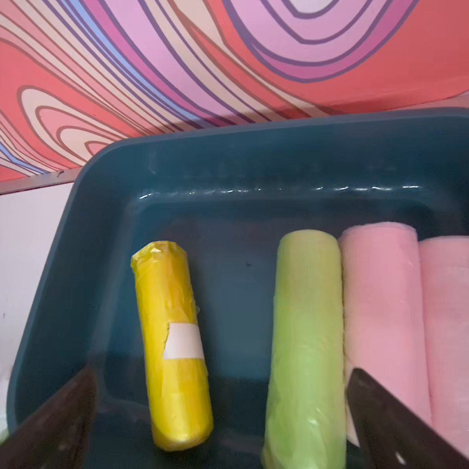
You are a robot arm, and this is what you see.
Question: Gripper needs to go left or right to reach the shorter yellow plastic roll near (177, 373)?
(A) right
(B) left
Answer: B

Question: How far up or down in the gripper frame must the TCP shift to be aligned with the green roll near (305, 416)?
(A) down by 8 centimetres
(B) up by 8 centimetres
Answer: A

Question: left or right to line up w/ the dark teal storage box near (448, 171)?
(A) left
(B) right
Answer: B

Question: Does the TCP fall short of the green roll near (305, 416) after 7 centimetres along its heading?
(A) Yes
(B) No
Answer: B

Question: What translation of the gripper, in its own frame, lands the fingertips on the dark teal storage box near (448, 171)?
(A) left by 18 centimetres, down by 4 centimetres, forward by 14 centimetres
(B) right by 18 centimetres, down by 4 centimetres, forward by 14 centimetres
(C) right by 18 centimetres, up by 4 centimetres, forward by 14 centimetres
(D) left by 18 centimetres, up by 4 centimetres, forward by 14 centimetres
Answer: C

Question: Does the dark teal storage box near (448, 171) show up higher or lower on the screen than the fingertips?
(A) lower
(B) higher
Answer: B

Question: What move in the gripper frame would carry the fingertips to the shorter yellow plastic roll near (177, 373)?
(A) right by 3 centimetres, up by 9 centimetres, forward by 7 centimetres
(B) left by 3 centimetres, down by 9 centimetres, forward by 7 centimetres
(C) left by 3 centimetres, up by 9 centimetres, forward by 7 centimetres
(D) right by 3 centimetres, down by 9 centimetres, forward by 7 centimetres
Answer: B

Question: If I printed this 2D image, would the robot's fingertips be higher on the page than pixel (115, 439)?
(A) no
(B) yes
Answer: B

